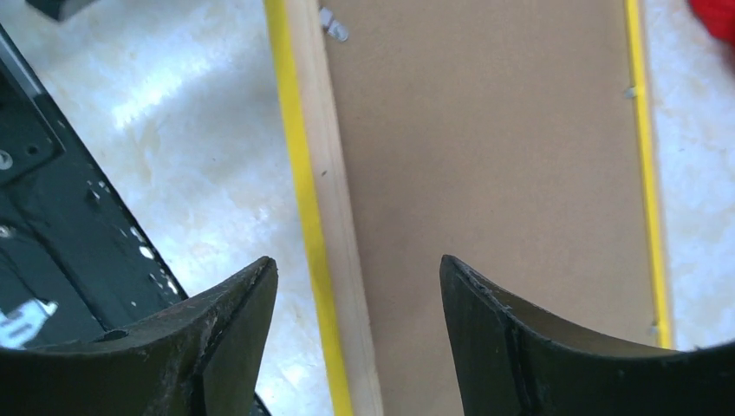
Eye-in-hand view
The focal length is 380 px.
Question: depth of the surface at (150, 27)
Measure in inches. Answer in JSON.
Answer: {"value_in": 11.8}

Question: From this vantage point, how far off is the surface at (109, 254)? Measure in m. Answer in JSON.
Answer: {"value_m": 0.296}

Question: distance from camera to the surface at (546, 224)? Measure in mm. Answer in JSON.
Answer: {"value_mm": 324}

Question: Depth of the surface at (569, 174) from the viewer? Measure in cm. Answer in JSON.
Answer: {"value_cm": 33.3}

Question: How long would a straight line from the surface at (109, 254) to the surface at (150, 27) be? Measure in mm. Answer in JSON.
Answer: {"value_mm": 185}

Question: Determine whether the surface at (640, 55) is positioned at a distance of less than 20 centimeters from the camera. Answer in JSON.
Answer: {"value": false}

